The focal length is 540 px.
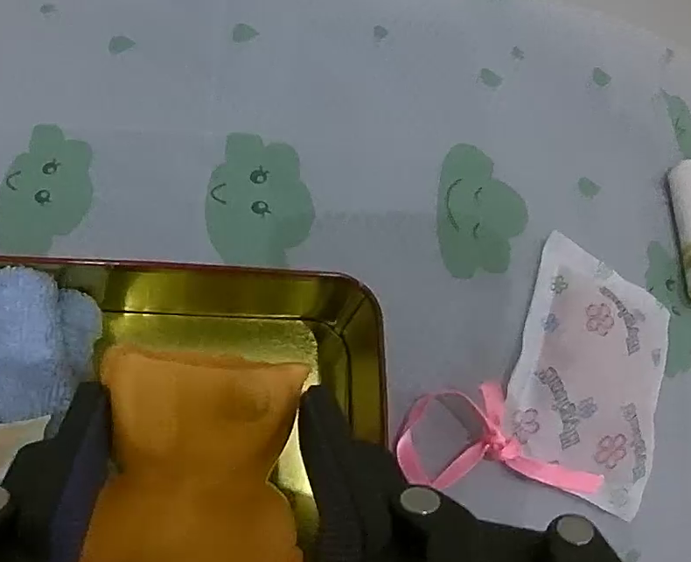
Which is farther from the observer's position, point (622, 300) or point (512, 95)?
point (512, 95)

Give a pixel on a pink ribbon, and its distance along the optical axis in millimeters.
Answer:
(458, 437), 196 millimeters

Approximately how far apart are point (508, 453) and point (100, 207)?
0.619 ft

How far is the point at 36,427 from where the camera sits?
0.422ft

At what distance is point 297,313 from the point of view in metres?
0.180

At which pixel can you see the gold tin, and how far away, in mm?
(353, 349), 167 mm

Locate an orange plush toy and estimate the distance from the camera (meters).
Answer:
(196,489), 0.102 meters

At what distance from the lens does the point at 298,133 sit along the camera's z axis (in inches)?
8.99

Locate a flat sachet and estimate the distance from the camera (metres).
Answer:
(598, 375), 0.213 metres

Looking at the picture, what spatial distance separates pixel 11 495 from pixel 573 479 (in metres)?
0.198

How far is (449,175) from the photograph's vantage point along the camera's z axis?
0.772 feet

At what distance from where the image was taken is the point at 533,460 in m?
0.193

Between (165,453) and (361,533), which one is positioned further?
(165,453)

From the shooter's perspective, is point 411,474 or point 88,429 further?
point 411,474

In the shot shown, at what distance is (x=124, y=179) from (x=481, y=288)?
155mm

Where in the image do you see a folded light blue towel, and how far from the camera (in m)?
(3, 349), 0.133 m

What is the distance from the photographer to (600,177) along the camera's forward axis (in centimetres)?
25.4

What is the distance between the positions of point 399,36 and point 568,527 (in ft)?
0.804

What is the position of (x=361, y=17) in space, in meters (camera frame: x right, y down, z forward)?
(0.015, -0.135, 0.259)

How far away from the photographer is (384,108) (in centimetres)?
24.1

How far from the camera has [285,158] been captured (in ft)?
0.732

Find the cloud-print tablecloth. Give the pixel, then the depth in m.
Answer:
(126, 87), 0.221 m

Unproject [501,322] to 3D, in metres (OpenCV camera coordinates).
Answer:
(0.065, 0.017, 0.216)
